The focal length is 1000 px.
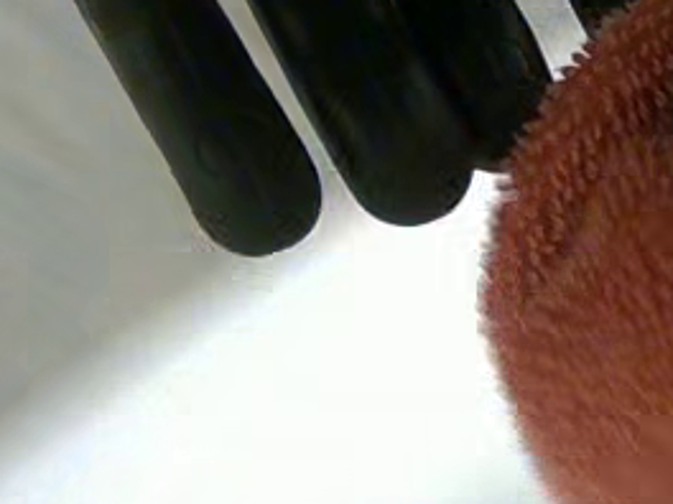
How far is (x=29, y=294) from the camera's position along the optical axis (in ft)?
1.868

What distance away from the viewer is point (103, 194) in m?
0.574

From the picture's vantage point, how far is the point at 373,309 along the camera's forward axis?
1.556ft

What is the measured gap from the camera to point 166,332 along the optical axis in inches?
23.48

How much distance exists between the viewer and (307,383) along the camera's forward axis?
1.465ft

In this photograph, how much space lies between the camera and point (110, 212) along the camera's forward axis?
57.6cm

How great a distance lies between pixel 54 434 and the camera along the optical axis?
22.99 inches

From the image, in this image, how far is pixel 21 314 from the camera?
570mm
